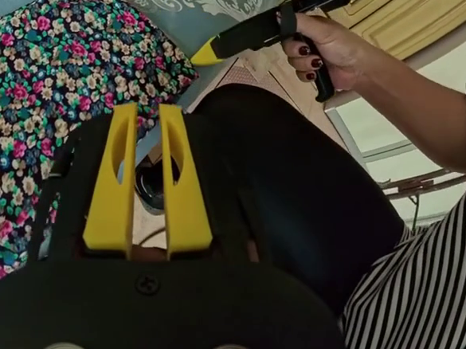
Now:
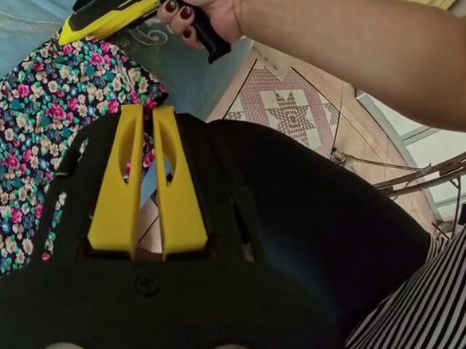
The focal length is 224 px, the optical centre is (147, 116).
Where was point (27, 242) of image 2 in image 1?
[28, 181]
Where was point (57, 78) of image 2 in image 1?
[81, 20]
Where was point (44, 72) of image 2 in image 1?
[69, 11]
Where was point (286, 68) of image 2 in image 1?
[264, 71]
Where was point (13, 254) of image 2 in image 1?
[9, 194]
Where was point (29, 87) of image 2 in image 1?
[51, 21]
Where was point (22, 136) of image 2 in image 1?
[34, 68]
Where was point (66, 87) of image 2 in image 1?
[89, 30]
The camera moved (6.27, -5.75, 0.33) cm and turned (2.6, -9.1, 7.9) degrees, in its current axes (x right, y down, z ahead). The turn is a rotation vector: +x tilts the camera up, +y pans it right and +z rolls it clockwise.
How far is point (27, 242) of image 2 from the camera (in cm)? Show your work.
In image 1: (28, 181)
Lens distortion: too large to triangulate
Depth ≈ 21.5 cm
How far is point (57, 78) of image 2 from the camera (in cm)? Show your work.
In image 1: (81, 20)
Lens distortion: too large to triangulate
Depth ≈ 29.2 cm
